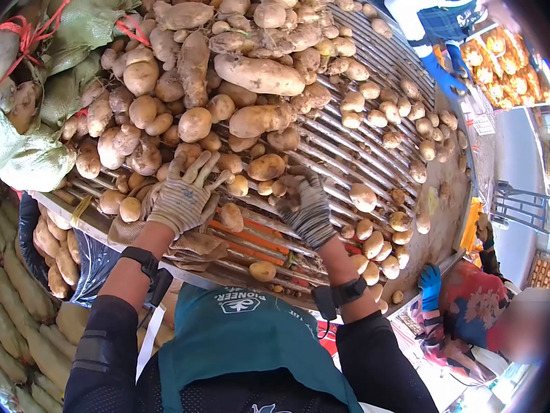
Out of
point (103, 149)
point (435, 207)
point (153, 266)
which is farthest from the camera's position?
point (435, 207)

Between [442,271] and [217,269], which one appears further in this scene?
[442,271]

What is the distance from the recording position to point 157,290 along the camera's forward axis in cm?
27.5

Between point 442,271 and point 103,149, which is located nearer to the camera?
point 103,149

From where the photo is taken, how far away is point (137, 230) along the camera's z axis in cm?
32.5

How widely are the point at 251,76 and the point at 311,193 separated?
22.2 cm

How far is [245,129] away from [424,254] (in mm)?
688

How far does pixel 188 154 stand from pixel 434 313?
0.833m

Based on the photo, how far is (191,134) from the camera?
12.29 inches

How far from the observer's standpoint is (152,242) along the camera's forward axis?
0.919ft

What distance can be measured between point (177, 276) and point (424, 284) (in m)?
0.730

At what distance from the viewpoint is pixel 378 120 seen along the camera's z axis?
18.08 inches

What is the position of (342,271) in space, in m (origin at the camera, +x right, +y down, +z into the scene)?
(0.124, 0.116, 0.357)

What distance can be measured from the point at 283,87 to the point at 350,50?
0.898 ft

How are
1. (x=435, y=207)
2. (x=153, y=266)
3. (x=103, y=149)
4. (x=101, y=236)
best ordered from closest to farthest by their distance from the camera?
(x=153, y=266), (x=103, y=149), (x=101, y=236), (x=435, y=207)

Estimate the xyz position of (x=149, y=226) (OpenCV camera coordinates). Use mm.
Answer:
(-206, 32, 301)

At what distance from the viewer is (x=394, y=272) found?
506 millimetres

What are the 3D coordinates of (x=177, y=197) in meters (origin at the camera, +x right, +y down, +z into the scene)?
(-0.164, -0.016, 0.330)

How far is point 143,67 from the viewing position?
24.8 centimetres

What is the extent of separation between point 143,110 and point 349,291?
1.536ft

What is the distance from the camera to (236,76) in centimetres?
28.8

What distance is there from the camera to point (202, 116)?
0.984 ft
